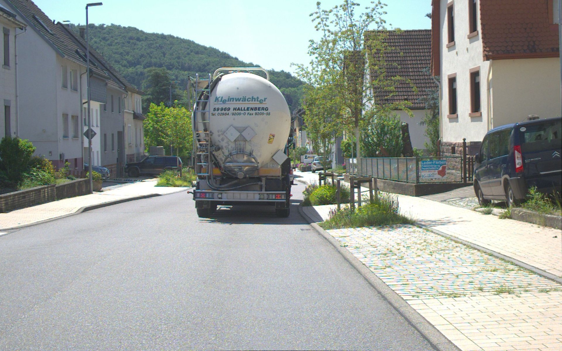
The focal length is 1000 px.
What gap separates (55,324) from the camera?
9.01 m

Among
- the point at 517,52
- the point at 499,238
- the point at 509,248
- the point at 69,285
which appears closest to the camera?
the point at 69,285

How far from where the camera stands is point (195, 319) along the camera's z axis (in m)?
9.52

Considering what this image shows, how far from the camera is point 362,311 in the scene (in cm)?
1007

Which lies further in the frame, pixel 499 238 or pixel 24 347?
pixel 499 238

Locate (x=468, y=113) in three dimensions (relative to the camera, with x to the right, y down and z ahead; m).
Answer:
(7.24, -2.24, 38.38)

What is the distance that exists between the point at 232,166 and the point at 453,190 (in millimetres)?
10789

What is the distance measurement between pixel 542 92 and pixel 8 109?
21095 millimetres

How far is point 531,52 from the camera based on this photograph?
32.6 m

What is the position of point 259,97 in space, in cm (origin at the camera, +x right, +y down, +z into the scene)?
(-49, -181, 2454)

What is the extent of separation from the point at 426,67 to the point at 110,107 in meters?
21.5

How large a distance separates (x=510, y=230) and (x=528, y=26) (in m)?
16.4

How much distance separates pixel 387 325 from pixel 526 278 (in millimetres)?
3337

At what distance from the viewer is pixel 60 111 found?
175 ft

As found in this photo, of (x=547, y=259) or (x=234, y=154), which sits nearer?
(x=547, y=259)

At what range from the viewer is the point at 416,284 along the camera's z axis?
38.8 feet

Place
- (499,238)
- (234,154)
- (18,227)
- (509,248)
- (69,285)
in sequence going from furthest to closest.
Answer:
(234,154) → (18,227) → (499,238) → (509,248) → (69,285)

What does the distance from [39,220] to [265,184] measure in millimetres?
5588

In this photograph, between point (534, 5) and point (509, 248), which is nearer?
point (509, 248)

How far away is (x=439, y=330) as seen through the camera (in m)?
8.70

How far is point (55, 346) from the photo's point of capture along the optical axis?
798 centimetres

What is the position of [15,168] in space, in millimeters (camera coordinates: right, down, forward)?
(-10154, -136, 38553)

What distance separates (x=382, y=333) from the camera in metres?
8.72
